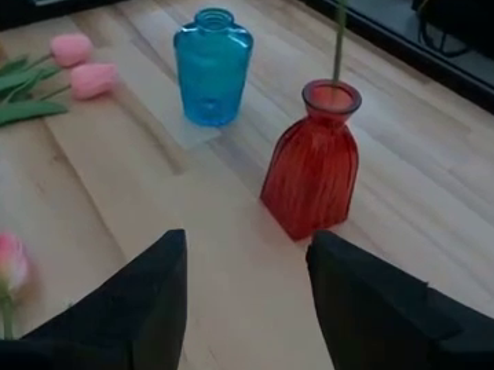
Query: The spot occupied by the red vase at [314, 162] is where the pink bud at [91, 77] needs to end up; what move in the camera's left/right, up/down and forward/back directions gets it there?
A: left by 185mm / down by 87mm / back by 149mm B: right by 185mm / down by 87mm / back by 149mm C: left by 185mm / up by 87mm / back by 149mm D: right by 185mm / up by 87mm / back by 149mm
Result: B
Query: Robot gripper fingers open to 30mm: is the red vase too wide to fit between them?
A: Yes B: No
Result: A
